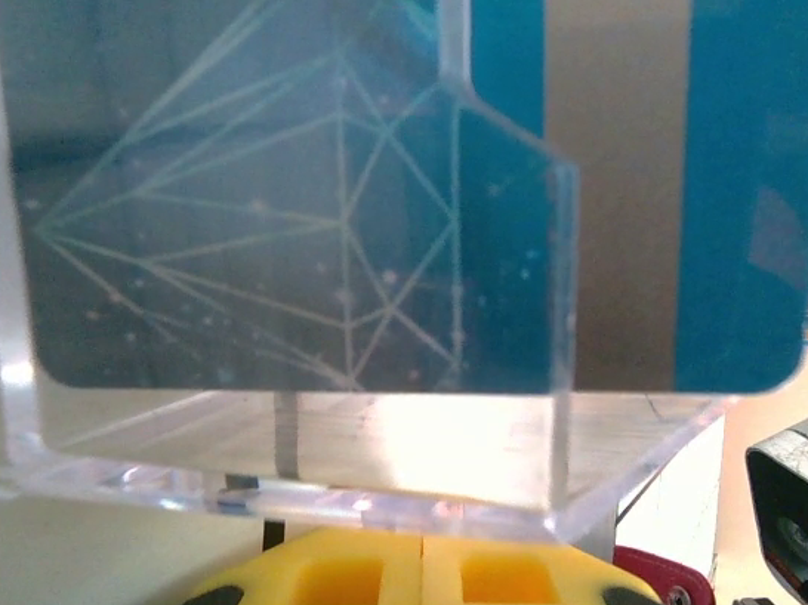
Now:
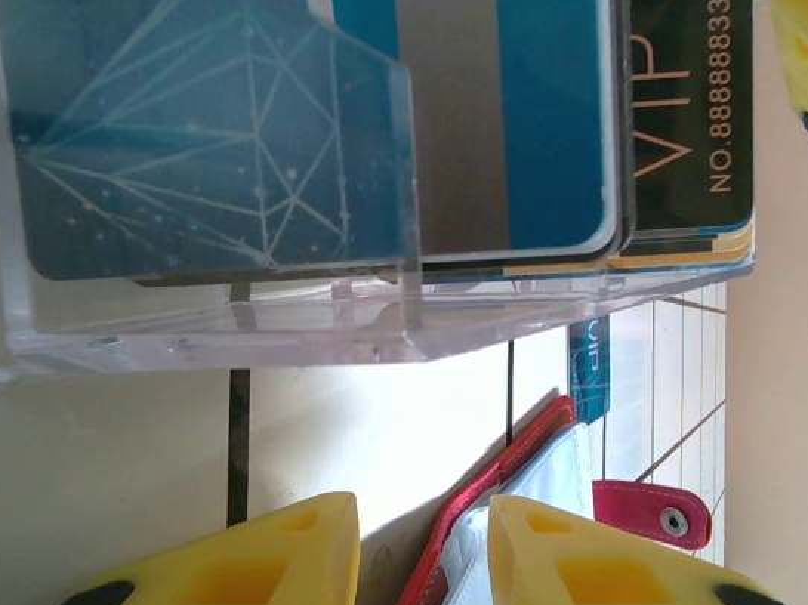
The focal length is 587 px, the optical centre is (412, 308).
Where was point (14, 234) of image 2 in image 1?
[17, 319]
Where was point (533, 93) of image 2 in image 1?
[726, 194]
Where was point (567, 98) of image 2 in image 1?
[772, 203]
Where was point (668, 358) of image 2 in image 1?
hidden
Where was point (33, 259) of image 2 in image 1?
[41, 359]
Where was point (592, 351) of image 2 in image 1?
hidden
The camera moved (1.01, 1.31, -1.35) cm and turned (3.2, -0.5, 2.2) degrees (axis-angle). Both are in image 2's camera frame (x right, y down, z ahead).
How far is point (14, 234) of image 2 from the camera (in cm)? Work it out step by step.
In image 1: (17, 319)
Lens distortion: small
Corrected for the turn = (17, 319) rotated by (-3.2, 0.5, -2.2) degrees = (24, 367)
Parallax in y = 367 - 234 = 133 px
Pixels from centre = 367 - 308 = 59 px
Depth = (focal length * move down - pixels from centre * move ahead) / parallax = (587 * 1.31 - 59 * (-1.35)) / 133 = (768.97 - (-79.65)) / 133 = 848.62 / 133 = 6.4 cm
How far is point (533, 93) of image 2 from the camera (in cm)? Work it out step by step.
In image 1: (726, 194)
Lens distortion: small
Corrected for the turn = (726, 194) rotated by (-3.2, 0.5, -2.2) degrees = (726, 215)
Parallax in x = 726 - 533 = 193 px
Pixels from centre = 726 - 412 = 314 px
Depth = (focal length * move right - pixels from centre * move ahead) / parallax = (587 * 1.01 - 314 * (-1.35)) / 193 = (592.87 - (-423.9)) / 193 = 1016.77 / 193 = 5.3 cm
